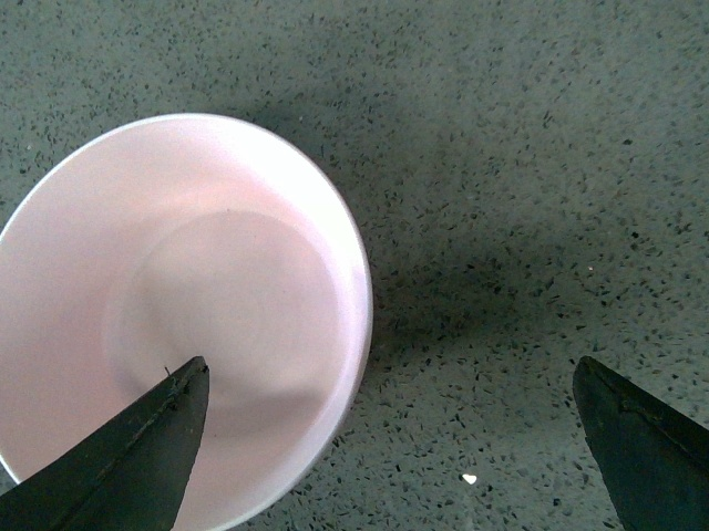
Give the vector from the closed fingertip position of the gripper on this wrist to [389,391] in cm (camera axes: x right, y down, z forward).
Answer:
(0.4, 1.8, 4.8)

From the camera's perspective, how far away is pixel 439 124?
0.165 m

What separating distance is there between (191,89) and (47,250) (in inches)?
3.48

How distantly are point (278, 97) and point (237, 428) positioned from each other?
12.7 centimetres

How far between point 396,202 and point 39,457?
0.444 ft

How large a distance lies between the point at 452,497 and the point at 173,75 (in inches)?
7.72

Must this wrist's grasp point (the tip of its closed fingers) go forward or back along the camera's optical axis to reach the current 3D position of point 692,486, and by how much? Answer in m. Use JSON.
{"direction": "back", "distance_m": 0.031}

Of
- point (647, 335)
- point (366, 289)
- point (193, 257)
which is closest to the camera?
point (366, 289)

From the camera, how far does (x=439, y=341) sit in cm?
15.0

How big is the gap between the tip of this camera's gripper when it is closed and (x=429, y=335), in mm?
53

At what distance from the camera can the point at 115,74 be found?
19.2 centimetres

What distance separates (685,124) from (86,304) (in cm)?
22.1

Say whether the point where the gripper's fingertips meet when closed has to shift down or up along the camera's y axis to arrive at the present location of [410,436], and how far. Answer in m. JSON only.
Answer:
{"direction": "down", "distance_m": 0.032}

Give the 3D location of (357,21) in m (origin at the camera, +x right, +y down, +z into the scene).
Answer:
(0.001, -0.103, 0.181)

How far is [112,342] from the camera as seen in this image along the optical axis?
0.528 ft

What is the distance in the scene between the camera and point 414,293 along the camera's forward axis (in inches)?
6.07

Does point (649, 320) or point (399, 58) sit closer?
point (649, 320)

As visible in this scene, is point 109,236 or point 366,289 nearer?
point 366,289

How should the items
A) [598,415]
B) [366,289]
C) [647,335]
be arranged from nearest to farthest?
[598,415]
[366,289]
[647,335]

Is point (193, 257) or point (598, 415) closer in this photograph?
point (598, 415)

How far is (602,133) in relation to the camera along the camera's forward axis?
15.7 cm

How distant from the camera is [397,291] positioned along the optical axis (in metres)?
0.155

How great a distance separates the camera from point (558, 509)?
0.134 meters

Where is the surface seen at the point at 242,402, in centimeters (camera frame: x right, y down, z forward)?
(-3.9, 4.6, 15.3)

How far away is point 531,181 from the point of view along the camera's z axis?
0.156 meters

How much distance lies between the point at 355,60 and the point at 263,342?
117 millimetres

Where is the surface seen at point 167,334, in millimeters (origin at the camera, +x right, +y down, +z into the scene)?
(-69, 24, 162)
